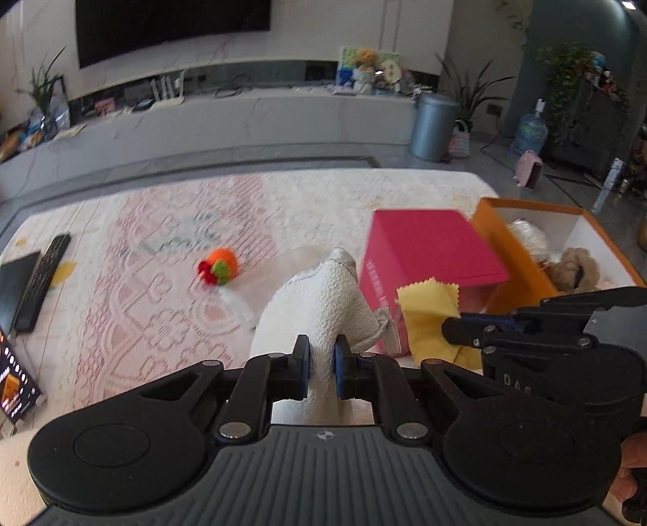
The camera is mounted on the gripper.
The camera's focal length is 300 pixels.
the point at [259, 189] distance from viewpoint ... 0.54 m.
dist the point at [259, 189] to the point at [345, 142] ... 1.34 m.
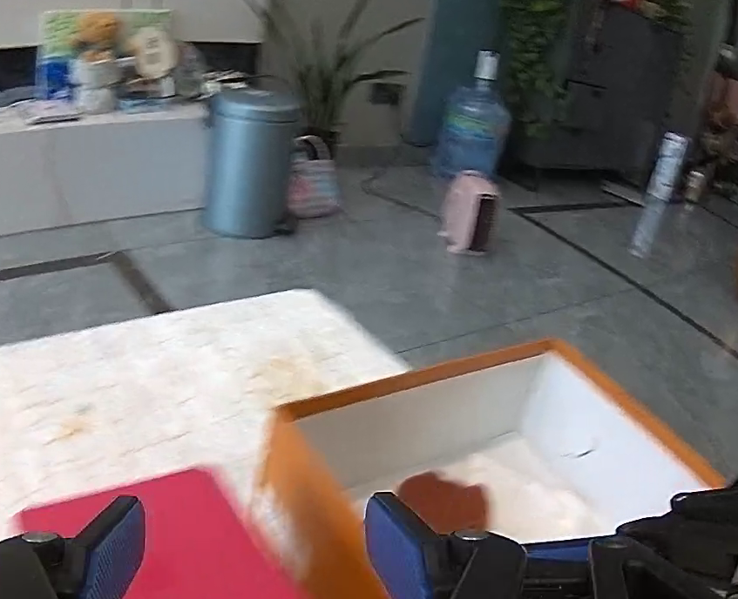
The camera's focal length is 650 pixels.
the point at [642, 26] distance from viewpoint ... 2.80 m.
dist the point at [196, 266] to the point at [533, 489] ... 1.24 m.
